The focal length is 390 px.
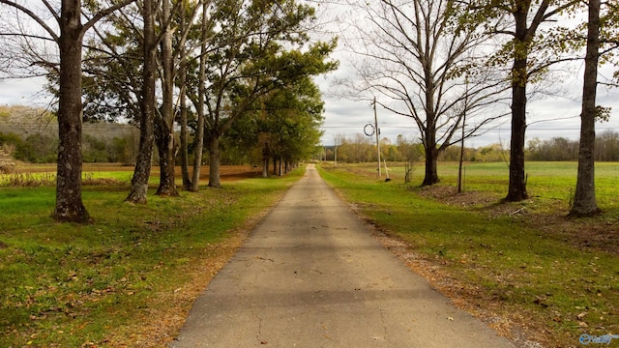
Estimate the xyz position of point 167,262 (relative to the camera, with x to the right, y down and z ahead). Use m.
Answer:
(-2.52, 1.58, 6.86)

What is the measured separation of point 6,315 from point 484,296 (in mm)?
5657

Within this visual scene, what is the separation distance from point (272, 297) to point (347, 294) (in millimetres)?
973

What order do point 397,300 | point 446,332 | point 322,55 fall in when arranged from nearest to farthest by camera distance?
point 446,332
point 397,300
point 322,55

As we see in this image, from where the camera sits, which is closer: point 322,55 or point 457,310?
point 457,310

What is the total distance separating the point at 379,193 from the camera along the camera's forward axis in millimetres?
21516

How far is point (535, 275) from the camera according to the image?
6.01 m

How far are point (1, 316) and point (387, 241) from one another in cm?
685

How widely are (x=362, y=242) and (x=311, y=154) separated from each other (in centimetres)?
4473

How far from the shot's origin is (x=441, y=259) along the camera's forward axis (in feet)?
23.2

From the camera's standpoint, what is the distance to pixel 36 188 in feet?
58.9

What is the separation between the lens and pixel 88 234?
8.39 m

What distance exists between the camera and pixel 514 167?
46.8ft

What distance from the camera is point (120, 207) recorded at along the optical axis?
11.8 m

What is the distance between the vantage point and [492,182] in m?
26.6

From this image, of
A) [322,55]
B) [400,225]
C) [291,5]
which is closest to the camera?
[400,225]

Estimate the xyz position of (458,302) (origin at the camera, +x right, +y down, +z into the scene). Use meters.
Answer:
(1.87, 1.61, 4.83)

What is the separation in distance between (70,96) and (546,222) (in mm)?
12793

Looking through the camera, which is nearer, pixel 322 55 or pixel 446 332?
pixel 446 332

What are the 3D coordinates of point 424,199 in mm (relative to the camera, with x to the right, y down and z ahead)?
(5626, 1258, 18906)

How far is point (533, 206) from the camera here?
13125 millimetres

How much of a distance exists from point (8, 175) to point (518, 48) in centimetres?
2670

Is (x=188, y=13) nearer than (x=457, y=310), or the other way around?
(x=457, y=310)
